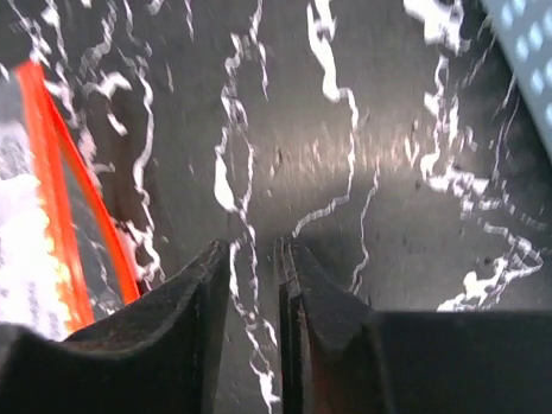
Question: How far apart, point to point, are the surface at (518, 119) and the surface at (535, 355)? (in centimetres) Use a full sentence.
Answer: Taking depth into account, the surface at (518, 119) and the surface at (535, 355) are 20.3cm apart.

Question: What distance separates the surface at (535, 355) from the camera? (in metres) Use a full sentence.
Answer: The surface at (535, 355) has a depth from the camera of 0.033m.

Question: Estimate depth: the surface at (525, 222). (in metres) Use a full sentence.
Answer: The camera is separated from the surface at (525, 222) by 0.209m.

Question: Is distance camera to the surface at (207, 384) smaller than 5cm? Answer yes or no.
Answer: no

